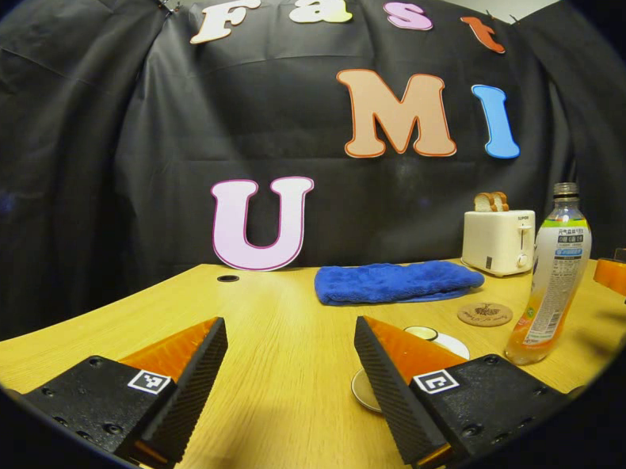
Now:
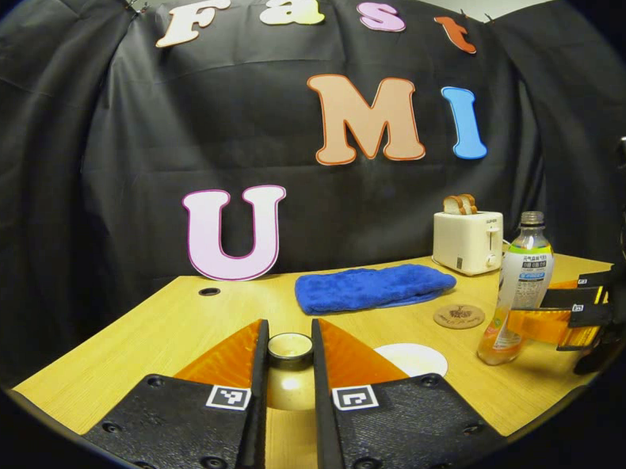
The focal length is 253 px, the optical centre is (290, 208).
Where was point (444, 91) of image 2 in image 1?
[475, 89]
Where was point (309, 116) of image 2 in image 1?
[339, 110]
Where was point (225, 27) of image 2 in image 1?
[256, 25]
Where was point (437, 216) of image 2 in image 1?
[467, 215]
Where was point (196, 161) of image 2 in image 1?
[226, 151]
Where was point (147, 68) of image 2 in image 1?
[182, 63]
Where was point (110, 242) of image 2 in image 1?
[135, 226]
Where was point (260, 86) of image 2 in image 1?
[291, 81]
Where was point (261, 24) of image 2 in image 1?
[290, 22]
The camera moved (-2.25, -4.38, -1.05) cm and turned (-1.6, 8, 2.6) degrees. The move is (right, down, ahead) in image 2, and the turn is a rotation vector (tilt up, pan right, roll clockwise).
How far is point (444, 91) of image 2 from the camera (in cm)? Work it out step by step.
Same point in image 1: (475, 89)
Lens distortion: too large to triangulate
Depth by eye ≈ 68.0 cm
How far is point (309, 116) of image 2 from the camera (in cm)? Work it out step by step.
Same point in image 1: (339, 110)
Lens distortion: too large to triangulate
Depth by eye ≈ 69.7 cm
